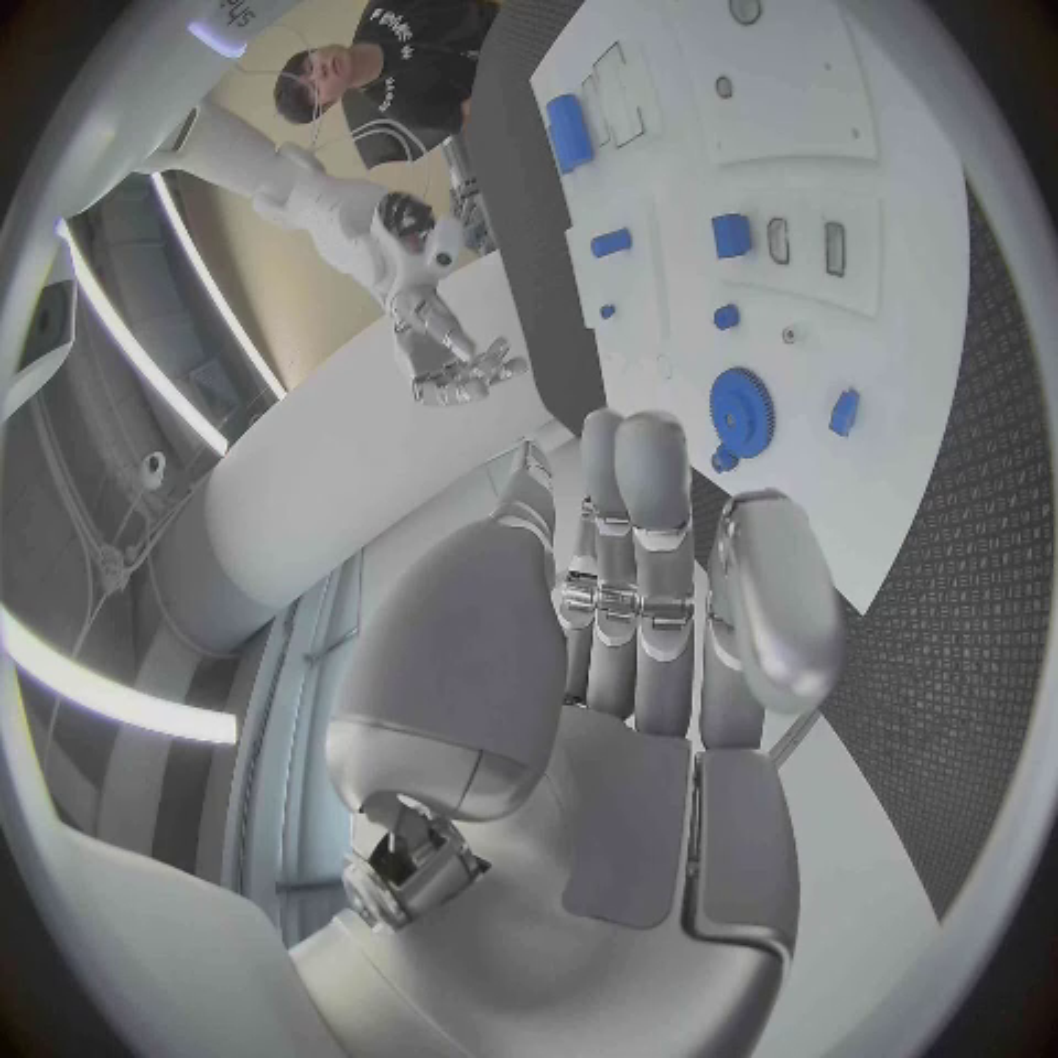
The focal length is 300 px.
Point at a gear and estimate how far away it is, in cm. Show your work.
Pixel: (739, 406)
Edges: (740, 366), (744, 459)
Size in the image = √((744 - 740)² + (459 - 366)²) = 93 px
Real size ≈ 6.0 cm
Distance = focal length × real size / size in the image = 300 × 6.0 / 93 = 19.4 cm
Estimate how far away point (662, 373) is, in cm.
28.5
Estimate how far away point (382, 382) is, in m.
1.084
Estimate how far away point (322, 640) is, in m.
1.598
